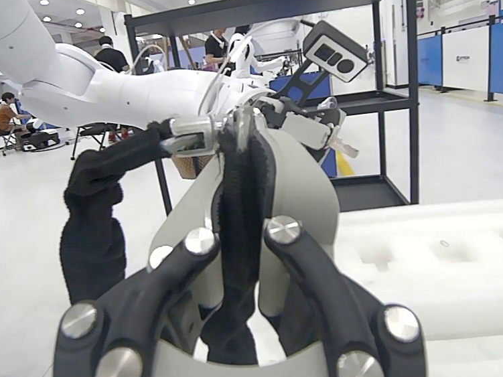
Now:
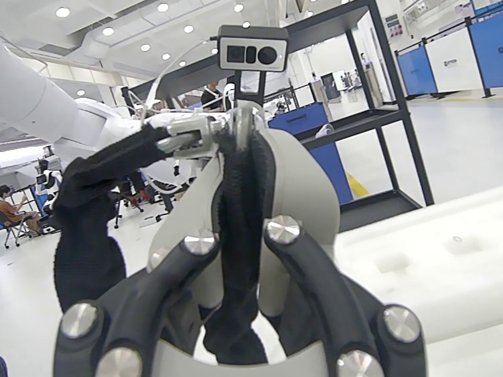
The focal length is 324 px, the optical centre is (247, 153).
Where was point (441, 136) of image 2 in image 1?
[436, 131]
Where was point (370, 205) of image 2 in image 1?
[353, 185]
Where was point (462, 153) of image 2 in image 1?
[452, 151]
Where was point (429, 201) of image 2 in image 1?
[415, 195]
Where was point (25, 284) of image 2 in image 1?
out of view
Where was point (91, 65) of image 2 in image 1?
out of view
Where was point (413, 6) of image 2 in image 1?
out of view
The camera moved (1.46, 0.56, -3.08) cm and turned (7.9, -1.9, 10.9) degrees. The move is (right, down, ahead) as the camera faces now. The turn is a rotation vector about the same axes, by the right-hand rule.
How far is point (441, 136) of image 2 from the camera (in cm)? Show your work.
Same point in image 1: (436, 131)
Lens distortion: too large to triangulate
Estimated depth: about 325.7 cm
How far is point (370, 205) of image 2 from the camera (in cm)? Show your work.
Same point in image 1: (353, 185)
Lens distortion: small
Corrected for the turn = (353, 185) rotated by (-7.9, 1.9, -10.9) degrees = (376, 209)
Disparity in x = 376 - 370 = 6 px, too small to triangulate
Estimated depth: about 129.5 cm
